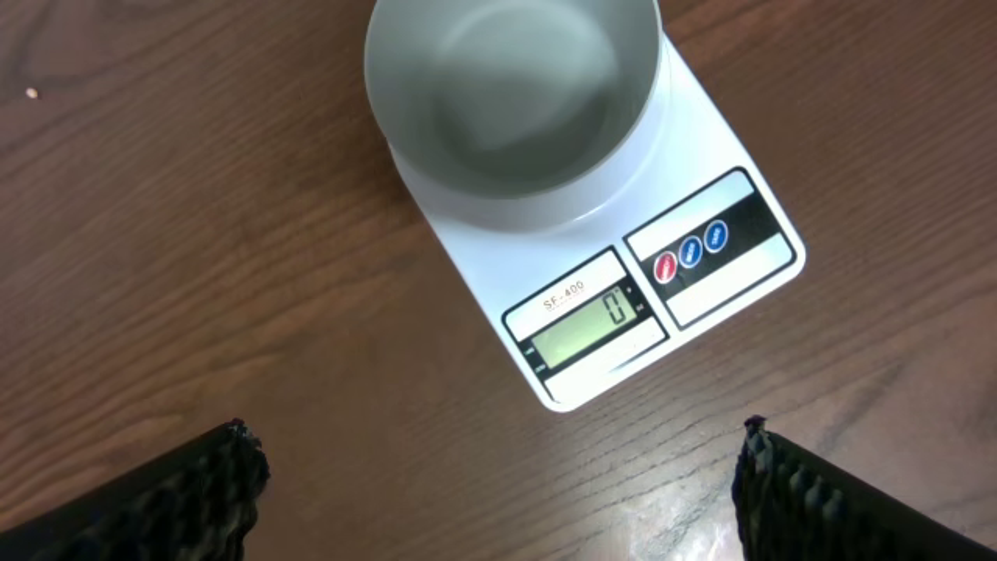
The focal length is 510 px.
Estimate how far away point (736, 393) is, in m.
0.262
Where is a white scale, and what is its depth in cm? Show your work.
Position in the image: (600, 289)
Opposite edges: (471, 290), (733, 131)
Span in the image = √((733 − 471)² + (290 − 131)²) = 306 px
Physical span ≈ 15.1 cm
Distance = focal length × physical span / span in the image = 510 × 15.1 / 306 = 25.2 cm
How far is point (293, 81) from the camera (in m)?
0.304
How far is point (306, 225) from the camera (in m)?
0.299
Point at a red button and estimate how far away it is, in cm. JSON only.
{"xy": [665, 265], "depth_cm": 25.2}
